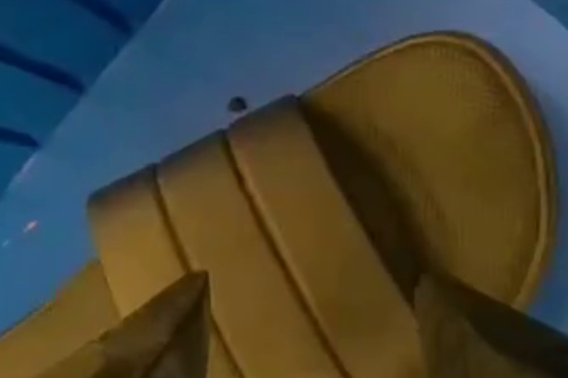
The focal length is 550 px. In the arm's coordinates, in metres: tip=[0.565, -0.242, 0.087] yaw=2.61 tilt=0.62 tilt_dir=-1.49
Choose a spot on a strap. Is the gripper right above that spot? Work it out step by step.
Strap: at (275, 284)
Going straight down, the gripper lands at: (357, 291)
Offset right in the image ~ -0.020 m
Offset up in the image ~ 0.002 m
Image right, in the arm's axes = (cos(yaw), sin(yaw)) = (cos(2.61), sin(2.61)) = (-0.862, 0.507)
Image up, in the arm's axes = (-sin(yaw), cos(yaw)) = (-0.507, -0.862)
Move = offset right * image right + offset up * image up = -0.020 * (-0.862, 0.507) + 0.002 * (-0.507, -0.862) = (0.016, -0.012) m
Target = tip + move = (0.565, -0.242) + (0.016, -0.012) = (0.581, -0.254) m
Length of the move = sqrt(0.016**2 + (-0.012)**2) = 0.02000 m
Lined up (within 0.02 m)? 0.02000 >= 0.02, so no
